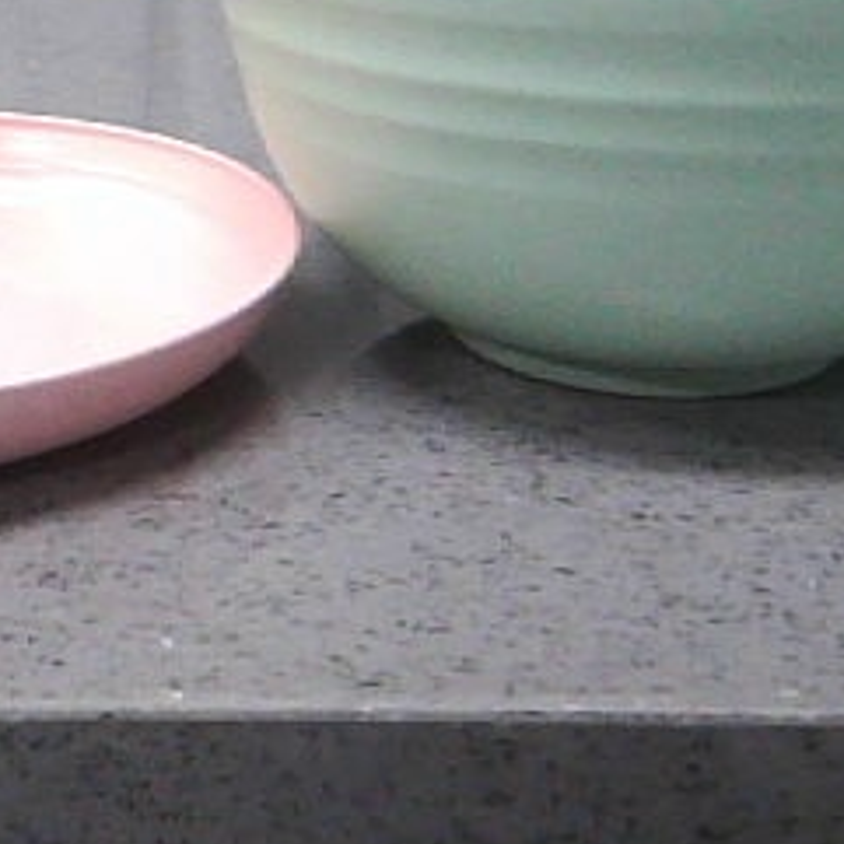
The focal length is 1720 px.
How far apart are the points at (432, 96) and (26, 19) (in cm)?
58.1
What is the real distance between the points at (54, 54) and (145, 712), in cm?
64.3
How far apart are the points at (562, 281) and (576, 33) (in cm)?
4.8
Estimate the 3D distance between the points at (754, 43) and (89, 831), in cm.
16.0
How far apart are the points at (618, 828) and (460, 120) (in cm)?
12.1
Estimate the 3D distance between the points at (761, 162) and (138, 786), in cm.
14.3
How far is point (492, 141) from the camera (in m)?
0.295
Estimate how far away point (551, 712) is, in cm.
25.1
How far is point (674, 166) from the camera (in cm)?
28.5
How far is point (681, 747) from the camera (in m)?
0.252
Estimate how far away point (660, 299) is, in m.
0.304
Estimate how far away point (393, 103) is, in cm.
30.4
